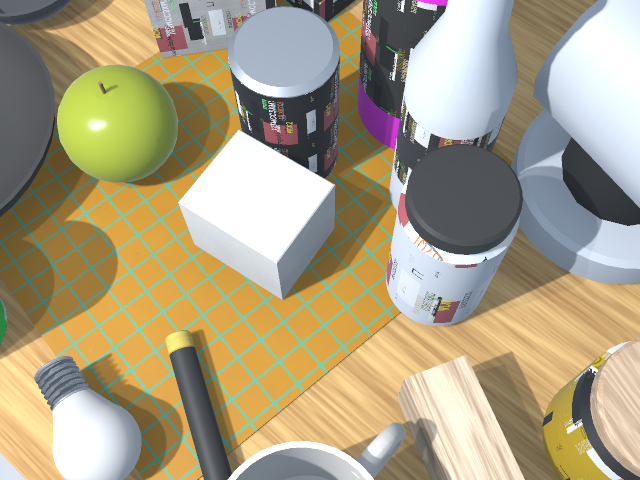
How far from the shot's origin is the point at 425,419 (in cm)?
42.5

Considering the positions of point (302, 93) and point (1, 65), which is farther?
point (1, 65)

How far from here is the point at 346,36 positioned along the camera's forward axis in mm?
599

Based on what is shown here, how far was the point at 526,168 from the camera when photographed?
19.98 inches

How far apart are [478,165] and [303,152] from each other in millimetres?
132

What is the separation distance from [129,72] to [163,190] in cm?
8.7

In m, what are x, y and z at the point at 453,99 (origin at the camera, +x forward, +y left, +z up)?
(0.397, -0.070, 0.073)

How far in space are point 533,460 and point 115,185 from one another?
337 millimetres

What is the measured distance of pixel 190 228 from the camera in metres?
0.50

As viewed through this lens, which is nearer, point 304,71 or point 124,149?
point 304,71

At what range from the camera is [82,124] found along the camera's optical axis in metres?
0.49

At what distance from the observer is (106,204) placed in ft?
1.77

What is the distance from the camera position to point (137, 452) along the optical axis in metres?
0.44

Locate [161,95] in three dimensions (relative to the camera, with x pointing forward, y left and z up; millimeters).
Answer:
(508, 106, 96)

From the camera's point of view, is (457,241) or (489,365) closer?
(457,241)

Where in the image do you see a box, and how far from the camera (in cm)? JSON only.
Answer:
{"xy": [260, 213], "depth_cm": 46.3}

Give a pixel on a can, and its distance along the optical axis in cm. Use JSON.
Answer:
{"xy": [289, 84], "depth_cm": 43.2}

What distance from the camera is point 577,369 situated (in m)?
0.49

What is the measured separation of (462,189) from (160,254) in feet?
0.74
